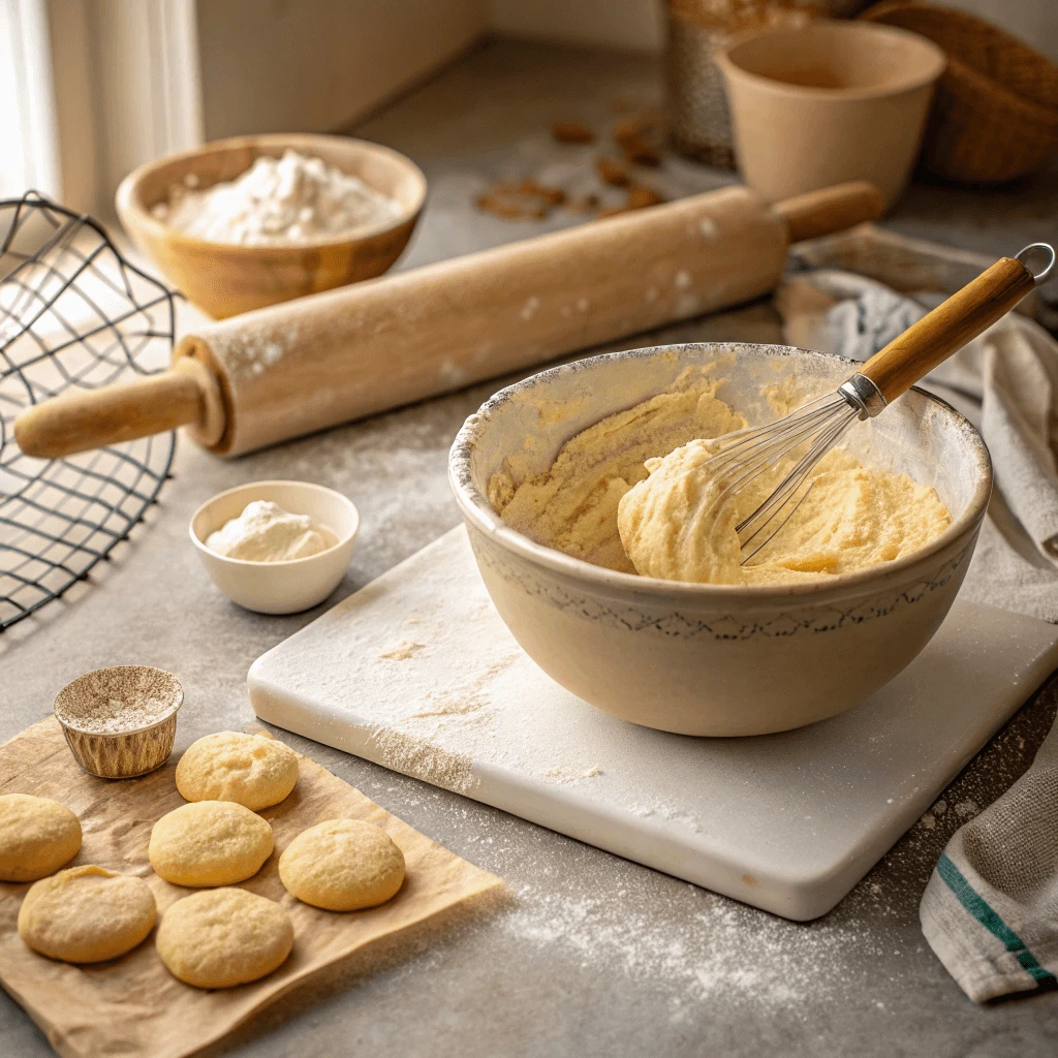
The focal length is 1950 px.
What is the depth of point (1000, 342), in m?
0.998
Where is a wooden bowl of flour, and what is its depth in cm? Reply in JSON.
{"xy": [271, 262], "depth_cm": 101.6}
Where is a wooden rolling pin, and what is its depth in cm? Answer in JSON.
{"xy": [453, 321], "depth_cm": 100.5}
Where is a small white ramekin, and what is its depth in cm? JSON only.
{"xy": [279, 574], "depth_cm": 82.7}
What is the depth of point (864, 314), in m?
1.053
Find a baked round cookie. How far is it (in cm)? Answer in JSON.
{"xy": [223, 937], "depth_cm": 67.0}
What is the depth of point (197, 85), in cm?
120.1
